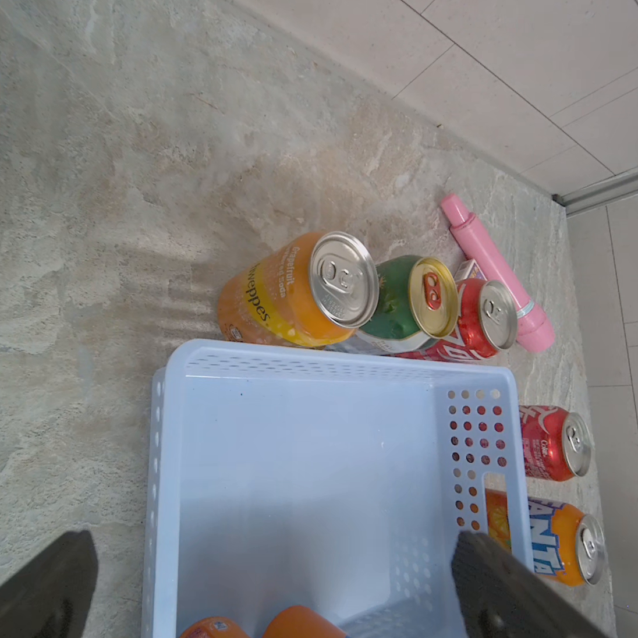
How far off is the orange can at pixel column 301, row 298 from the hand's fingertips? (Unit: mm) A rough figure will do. 135 millimetres
